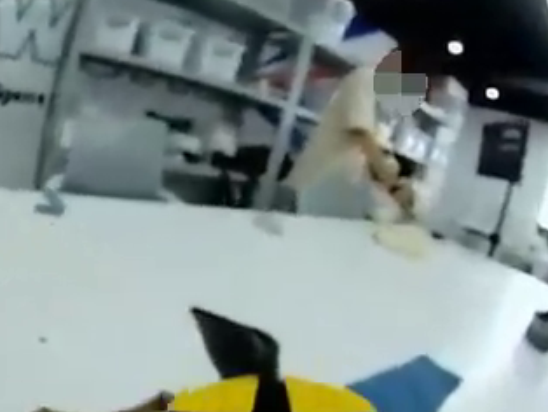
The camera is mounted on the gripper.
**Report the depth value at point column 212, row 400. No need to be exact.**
0.09 m

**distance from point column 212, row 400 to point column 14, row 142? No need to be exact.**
2.05 m

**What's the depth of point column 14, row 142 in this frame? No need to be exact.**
1.59 m

